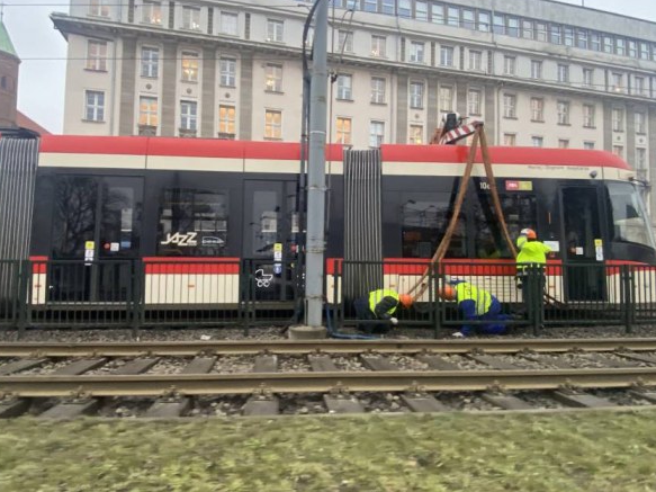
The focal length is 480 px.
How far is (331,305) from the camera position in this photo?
9.23m

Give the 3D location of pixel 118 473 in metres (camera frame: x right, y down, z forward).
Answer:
(-1.22, 1.32, 2.77)

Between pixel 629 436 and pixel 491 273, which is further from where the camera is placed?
pixel 491 273

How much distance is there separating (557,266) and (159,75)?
3445 centimetres

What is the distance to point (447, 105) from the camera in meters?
43.1

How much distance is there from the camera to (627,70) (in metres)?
50.0

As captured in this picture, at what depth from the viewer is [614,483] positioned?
112 inches

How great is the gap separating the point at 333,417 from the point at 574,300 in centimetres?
709

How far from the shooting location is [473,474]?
287cm

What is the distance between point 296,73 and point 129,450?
39.3 metres

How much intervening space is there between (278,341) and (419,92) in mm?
39901

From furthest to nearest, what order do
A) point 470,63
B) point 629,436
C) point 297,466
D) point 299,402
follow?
point 470,63 → point 299,402 → point 629,436 → point 297,466

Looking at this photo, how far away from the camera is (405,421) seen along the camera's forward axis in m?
3.80

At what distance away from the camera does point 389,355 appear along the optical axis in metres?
6.70

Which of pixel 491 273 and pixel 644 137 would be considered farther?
pixel 644 137

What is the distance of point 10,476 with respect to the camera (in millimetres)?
2704

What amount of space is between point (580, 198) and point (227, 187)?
23.3 ft

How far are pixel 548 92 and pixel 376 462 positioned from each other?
1976 inches

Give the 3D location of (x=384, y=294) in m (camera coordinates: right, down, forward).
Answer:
(0.96, 0.83, 8.33)

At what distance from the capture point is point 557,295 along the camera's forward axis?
935cm

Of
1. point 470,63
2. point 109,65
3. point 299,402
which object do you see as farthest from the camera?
point 470,63

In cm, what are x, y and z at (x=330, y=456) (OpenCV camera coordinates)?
(1, 134, 308)

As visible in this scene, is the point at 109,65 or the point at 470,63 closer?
the point at 109,65
